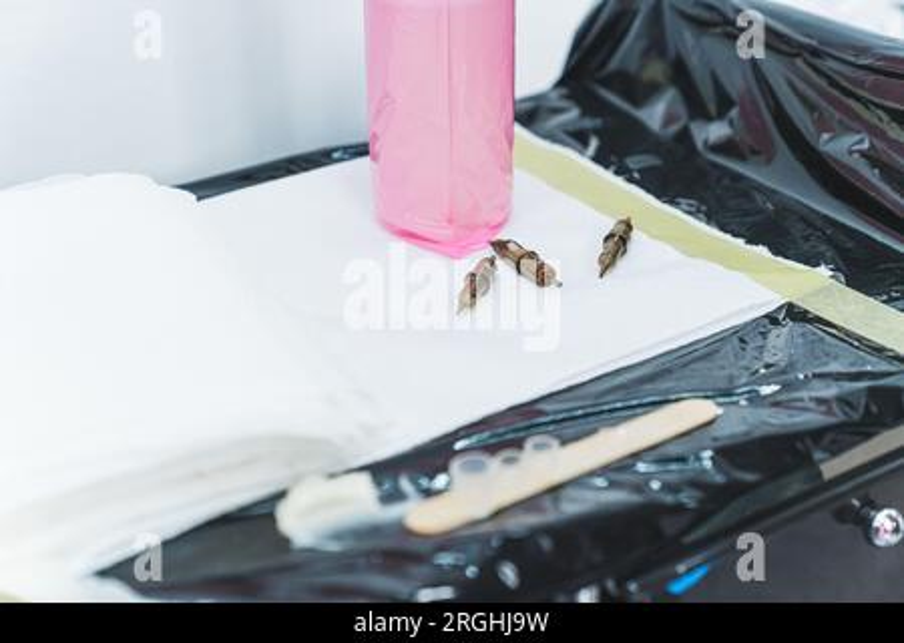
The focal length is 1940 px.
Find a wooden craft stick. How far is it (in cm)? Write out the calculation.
Position in the image: (559, 469)
Endpoints: (410, 529), (716, 408)
Span in the image = sqrt((716 - 410)^2 + (529 - 408)^2) = 329 px
True span ≈ 14.3 cm
Depth = focal length * true span / span in the image = 1940 * 14.3 / 329 = 84.3 cm
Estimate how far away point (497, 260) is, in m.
0.993
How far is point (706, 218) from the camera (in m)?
1.057
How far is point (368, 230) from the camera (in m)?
1.027
